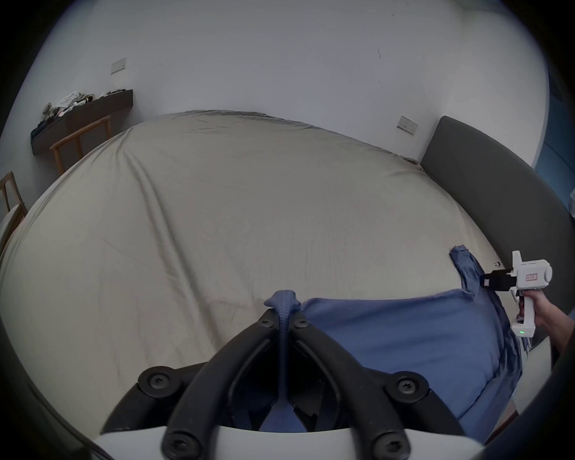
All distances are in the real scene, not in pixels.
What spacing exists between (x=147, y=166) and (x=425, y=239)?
71.0 centimetres

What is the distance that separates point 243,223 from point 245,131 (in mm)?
550

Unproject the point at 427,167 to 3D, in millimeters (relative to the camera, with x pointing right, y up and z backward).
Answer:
(1066, 480, -1012)

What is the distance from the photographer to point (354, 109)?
0.906 m

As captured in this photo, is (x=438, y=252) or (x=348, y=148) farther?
(x=348, y=148)

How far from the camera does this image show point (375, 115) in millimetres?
917

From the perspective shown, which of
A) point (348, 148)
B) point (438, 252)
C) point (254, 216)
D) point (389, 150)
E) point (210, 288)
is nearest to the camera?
point (210, 288)

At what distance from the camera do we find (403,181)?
0.623 m

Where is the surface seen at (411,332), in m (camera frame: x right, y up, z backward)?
(0.162, -0.133, -0.166)

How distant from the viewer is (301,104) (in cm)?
90.2

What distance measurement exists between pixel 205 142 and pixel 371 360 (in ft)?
2.103

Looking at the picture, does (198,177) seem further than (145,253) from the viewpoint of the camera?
Yes

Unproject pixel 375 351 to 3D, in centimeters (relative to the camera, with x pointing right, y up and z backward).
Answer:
(9.9, -13.6, -14.9)

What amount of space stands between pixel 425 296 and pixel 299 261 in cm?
21.3

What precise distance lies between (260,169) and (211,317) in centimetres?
33.7

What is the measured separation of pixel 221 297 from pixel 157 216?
0.566 ft

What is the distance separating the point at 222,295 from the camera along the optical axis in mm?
172

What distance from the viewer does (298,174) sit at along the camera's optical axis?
0.413m

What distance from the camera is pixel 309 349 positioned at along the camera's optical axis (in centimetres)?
6.6

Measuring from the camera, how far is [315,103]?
894 millimetres

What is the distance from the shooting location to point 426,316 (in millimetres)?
182

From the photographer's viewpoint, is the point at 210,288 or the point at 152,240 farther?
the point at 152,240

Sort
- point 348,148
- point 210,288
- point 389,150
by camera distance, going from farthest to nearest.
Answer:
point 389,150
point 348,148
point 210,288
